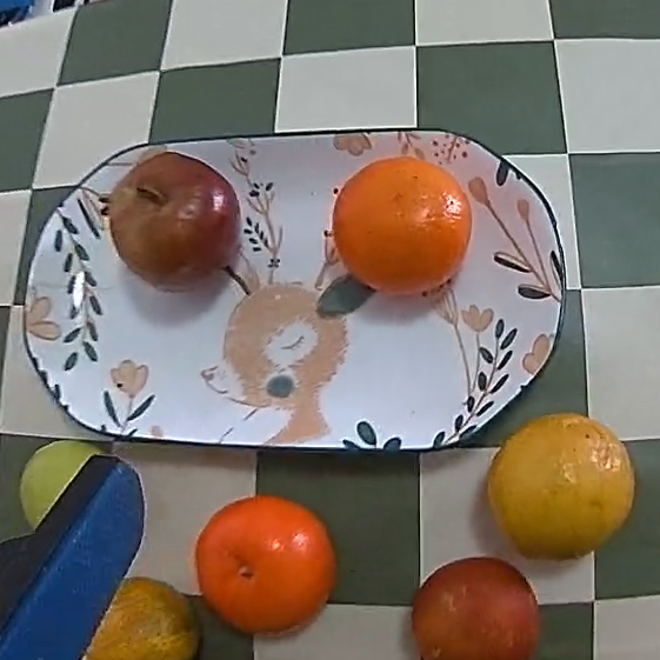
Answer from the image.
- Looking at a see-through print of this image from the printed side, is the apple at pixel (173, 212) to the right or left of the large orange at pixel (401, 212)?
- left
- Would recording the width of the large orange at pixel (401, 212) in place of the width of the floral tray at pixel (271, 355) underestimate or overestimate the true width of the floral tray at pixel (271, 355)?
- underestimate
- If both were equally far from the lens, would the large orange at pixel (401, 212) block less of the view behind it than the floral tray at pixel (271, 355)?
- yes
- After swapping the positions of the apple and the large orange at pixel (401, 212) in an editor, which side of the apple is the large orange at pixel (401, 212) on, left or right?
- left
